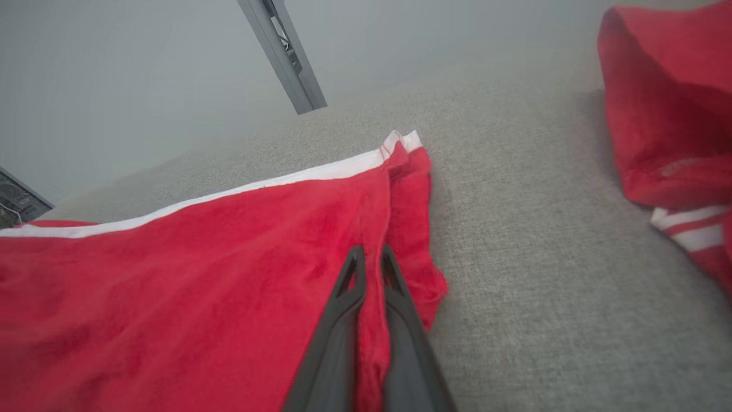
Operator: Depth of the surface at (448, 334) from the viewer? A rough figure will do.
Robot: ~106 millimeters
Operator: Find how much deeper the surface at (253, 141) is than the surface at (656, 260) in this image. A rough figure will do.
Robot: ~213 millimeters
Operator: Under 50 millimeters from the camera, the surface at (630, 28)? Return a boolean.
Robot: false
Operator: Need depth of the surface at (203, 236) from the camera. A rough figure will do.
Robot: ~176 millimeters
